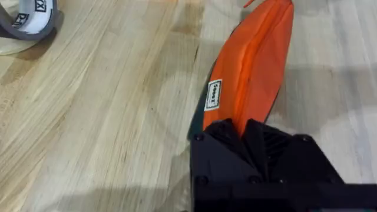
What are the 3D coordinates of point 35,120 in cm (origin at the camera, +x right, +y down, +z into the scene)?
(-17.4, 1.4, 24.6)

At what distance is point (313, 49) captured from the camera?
34.8cm

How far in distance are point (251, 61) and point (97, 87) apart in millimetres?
189

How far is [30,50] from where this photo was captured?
0.936 ft

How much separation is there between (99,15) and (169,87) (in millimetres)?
164

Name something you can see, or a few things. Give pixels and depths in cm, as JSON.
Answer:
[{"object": "small white label", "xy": [213, 95], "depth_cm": 23.4}]

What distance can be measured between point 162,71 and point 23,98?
171 millimetres

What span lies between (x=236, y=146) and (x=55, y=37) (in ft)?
0.966

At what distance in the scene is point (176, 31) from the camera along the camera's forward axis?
1.080 ft

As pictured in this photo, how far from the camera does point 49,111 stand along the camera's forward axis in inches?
9.97

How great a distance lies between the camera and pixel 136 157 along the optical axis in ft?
0.794

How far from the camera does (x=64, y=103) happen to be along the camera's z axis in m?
0.259

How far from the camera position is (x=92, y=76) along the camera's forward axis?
27.9 centimetres

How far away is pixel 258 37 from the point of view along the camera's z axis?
0.695ft

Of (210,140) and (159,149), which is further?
(159,149)

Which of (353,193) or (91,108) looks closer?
(353,193)

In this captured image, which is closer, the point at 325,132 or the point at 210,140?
the point at 210,140

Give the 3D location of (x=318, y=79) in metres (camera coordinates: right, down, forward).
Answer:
(0.197, -0.043, 0.322)
